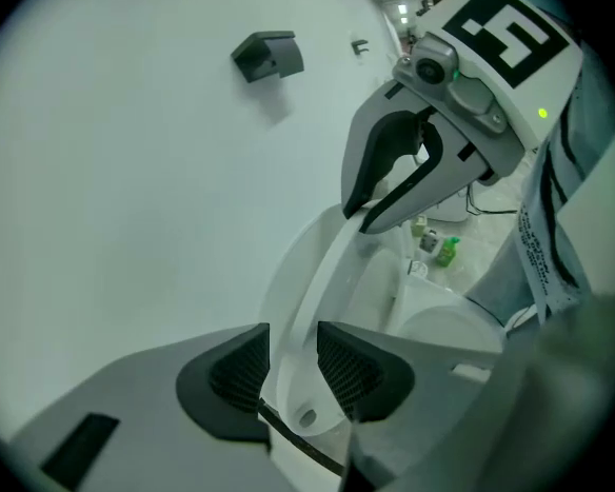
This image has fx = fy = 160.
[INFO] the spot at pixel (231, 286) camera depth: 435 millimeters.
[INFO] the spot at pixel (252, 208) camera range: 436 millimeters.
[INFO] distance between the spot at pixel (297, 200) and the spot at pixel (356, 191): 486 millimeters.
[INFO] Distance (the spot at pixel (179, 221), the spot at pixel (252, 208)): 200 millimeters.
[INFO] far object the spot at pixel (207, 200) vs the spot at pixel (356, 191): The spot at pixel (207, 200).
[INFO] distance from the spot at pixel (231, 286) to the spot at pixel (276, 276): 146 millimeters.
